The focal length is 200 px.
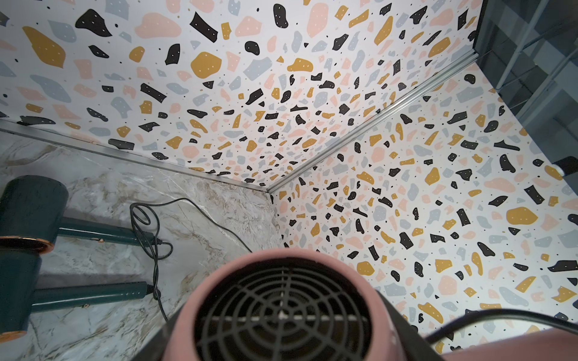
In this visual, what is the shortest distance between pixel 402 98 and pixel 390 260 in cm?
60.4

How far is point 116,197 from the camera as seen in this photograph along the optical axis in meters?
0.492

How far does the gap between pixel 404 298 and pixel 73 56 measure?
1.086 metres

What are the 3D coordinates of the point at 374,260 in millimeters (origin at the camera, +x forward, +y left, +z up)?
(818, -357, -276)

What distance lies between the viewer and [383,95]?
29.83 inches

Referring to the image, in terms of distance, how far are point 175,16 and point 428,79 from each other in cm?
85.1

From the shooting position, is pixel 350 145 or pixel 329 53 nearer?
pixel 329 53

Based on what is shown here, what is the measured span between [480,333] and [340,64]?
879 mm

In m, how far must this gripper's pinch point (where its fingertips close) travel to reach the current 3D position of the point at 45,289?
0.456

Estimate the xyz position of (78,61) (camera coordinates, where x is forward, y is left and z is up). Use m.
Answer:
(0.371, 0.378, 0.217)

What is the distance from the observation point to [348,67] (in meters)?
0.595

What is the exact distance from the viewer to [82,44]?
353 mm

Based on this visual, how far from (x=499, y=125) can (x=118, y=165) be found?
1.158 meters

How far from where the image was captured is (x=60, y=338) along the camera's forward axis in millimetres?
335

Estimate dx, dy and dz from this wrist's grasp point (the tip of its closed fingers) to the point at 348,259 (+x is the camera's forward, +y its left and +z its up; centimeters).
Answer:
(77.3, -26.8, -23.6)

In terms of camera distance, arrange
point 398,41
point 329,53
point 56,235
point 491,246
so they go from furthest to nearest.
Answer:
point 491,246 → point 398,41 → point 329,53 → point 56,235

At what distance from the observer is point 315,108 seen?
2.283ft

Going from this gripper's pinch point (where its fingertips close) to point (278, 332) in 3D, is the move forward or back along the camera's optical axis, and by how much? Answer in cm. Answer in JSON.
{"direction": "back", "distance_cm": 3.0}

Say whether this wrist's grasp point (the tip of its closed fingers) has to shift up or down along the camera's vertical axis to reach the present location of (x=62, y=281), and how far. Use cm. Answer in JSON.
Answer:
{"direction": "down", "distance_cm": 10.8}

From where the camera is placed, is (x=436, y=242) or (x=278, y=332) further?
(x=436, y=242)

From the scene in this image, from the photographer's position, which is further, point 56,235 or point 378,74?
point 378,74

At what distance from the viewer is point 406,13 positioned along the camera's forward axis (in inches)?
20.24

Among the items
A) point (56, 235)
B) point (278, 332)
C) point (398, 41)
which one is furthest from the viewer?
point (398, 41)

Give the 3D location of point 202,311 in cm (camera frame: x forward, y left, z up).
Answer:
(6.8, 2.8, -3.9)

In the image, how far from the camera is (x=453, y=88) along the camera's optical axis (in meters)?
0.735

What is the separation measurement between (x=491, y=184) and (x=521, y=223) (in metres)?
0.128

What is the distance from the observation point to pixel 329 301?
2.87 inches
